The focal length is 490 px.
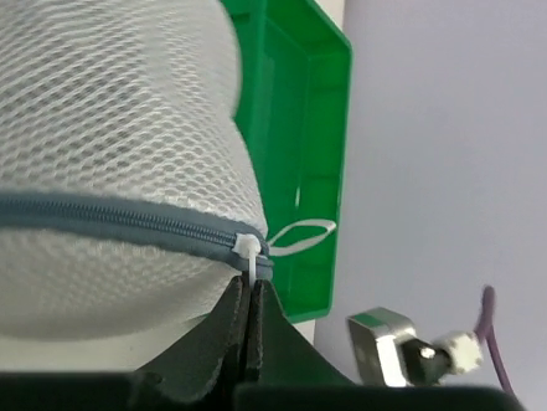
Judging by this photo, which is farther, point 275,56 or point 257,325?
point 275,56

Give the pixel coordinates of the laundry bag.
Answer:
(52, 77)

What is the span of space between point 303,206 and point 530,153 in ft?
1.114

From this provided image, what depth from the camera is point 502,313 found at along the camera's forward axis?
0.689 m

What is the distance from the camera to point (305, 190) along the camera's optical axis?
0.673 metres

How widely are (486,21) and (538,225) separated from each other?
32.1 centimetres

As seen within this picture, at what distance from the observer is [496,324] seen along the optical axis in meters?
0.691

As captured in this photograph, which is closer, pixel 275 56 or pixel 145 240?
pixel 145 240

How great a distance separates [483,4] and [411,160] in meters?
0.261

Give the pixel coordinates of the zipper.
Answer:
(65, 216)

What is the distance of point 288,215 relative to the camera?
0.661 metres

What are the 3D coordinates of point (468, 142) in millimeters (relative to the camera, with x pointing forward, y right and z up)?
(743, 297, 96)

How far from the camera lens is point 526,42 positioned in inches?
28.39

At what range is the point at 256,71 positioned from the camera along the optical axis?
1.519 feet

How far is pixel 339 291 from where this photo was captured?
2.664 feet

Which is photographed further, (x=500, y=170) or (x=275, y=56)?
(x=500, y=170)

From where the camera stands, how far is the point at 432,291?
740 mm

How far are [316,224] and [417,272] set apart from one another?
0.695 ft

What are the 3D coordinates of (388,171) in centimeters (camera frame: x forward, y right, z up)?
(79.6, 18.8, 5.4)
